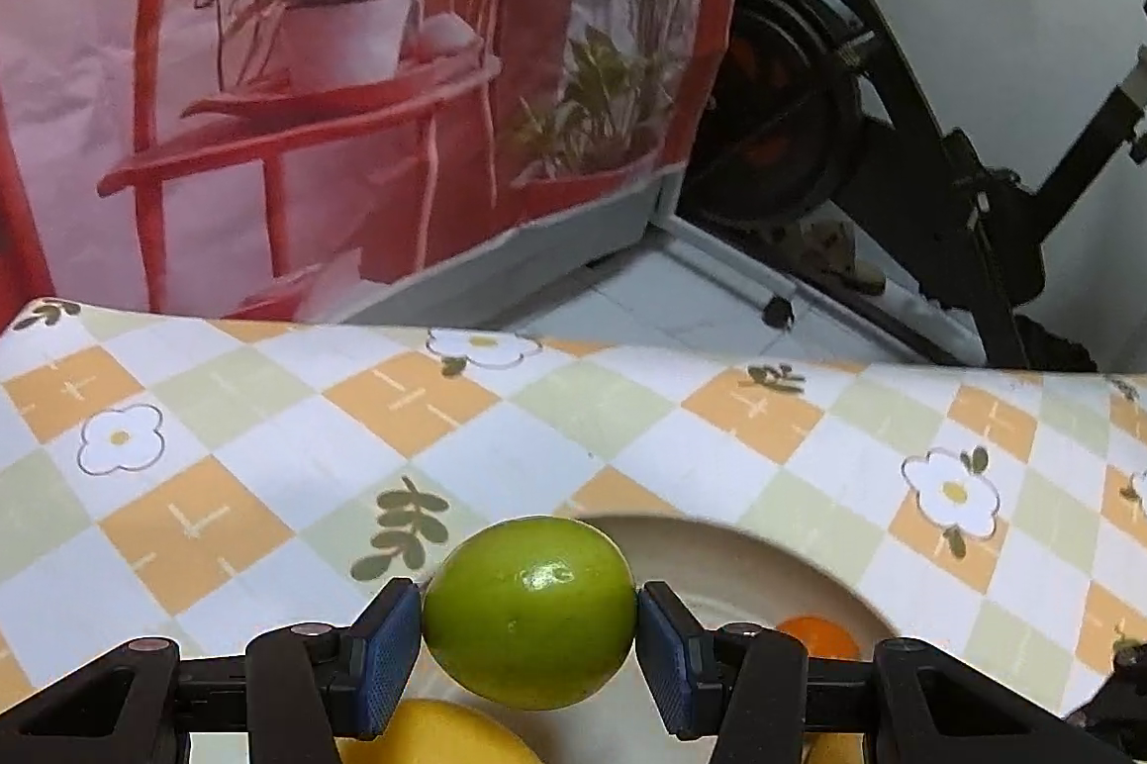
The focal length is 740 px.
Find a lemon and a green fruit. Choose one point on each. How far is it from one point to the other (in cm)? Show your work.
Lemon: pixel (436, 750), depth: about 15.4 cm
Green fruit: pixel (529, 612), depth: about 14.1 cm
Gap in the image plane: about 4.2 cm
Depth gap = 15.4 - 14.1 = 1.3 cm
Straight-line distance = sqrt(gap in the image plane^2 + depth gap^2) = sqrt(4.2^2 + 1.3^2) = 4.4 cm
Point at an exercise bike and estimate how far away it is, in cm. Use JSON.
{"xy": [788, 139], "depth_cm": 116.7}
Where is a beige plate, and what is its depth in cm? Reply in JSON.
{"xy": [607, 746], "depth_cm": 20.9}
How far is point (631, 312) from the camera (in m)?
1.241
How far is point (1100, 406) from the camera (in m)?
0.390
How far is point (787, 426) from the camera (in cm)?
33.6
